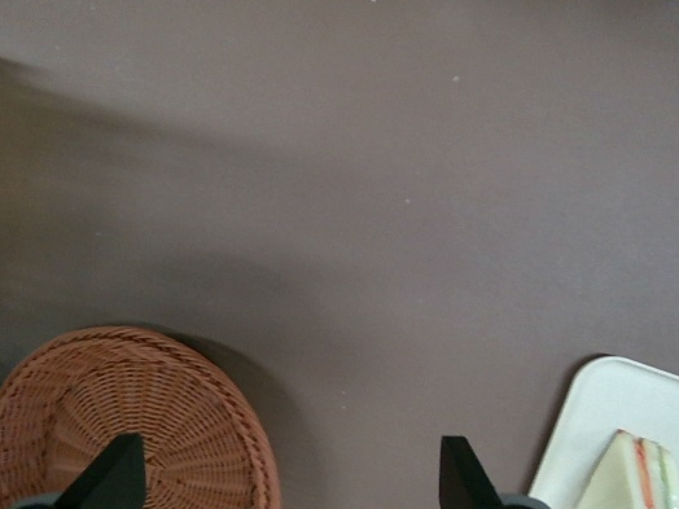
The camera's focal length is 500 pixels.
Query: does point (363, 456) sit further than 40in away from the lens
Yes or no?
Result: no
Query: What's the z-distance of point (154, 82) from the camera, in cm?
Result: 48cm
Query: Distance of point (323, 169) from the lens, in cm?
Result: 46cm
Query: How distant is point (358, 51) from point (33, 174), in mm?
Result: 342mm
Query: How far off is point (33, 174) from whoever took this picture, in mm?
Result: 501mm
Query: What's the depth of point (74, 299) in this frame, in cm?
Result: 50cm
